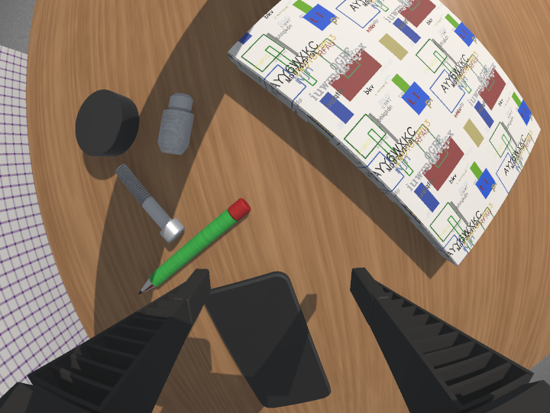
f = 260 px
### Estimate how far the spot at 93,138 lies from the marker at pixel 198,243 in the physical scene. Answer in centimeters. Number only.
12.4

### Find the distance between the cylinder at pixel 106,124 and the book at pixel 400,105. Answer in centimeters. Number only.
22.1

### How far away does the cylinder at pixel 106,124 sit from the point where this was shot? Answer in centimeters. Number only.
16.8

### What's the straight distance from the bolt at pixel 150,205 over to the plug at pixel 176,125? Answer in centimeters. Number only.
6.6

